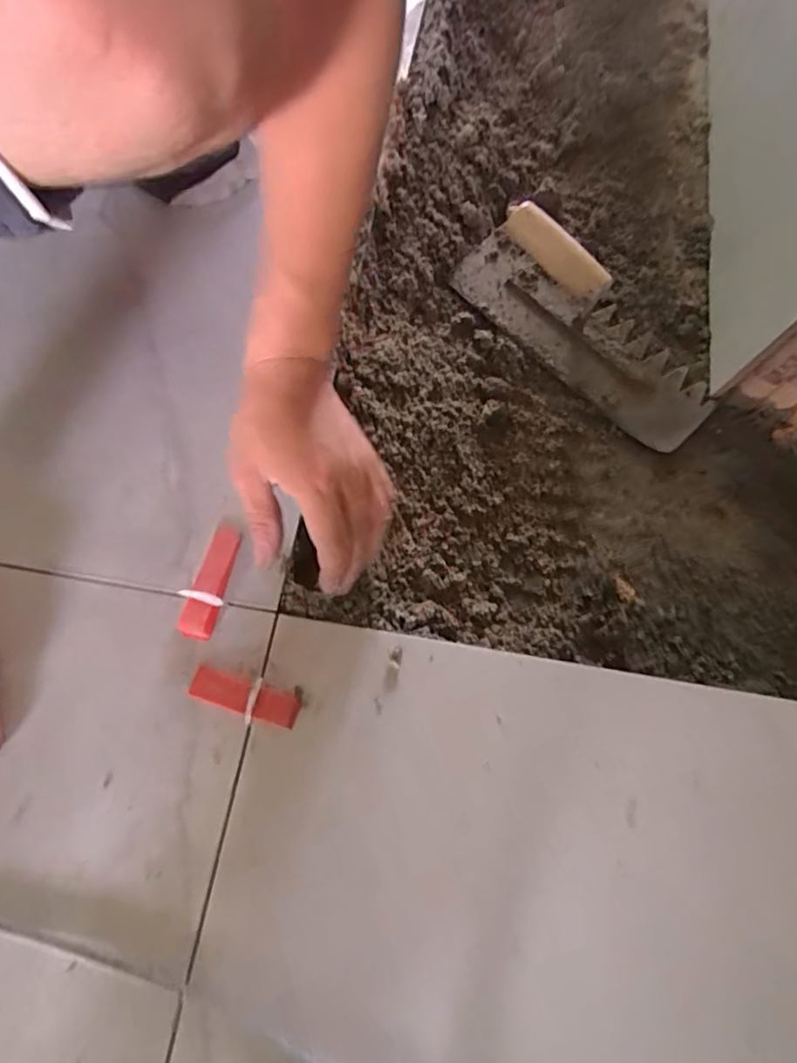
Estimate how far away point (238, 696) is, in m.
0.379
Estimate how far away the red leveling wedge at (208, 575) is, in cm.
41.3
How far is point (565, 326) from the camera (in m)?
0.491
